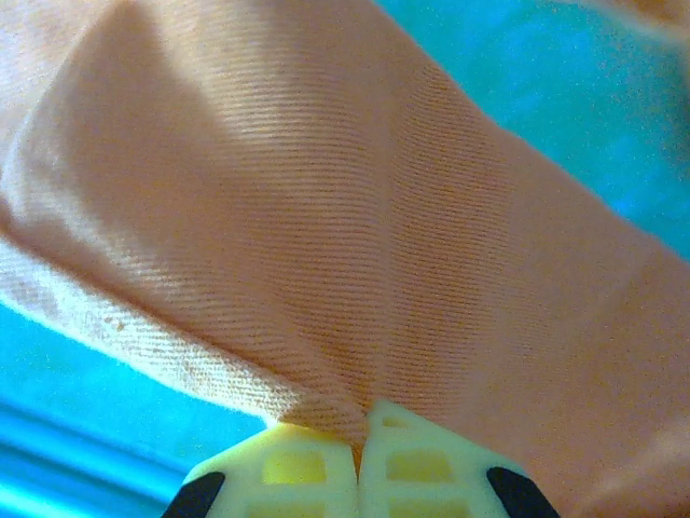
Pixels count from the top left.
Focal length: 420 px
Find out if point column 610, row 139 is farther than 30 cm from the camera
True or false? False
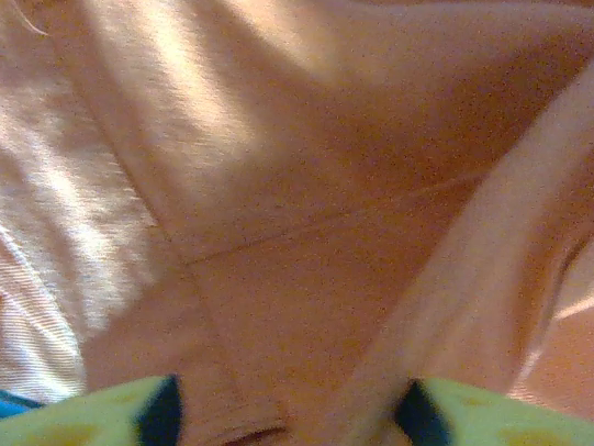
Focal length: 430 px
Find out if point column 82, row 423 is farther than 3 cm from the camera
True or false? True
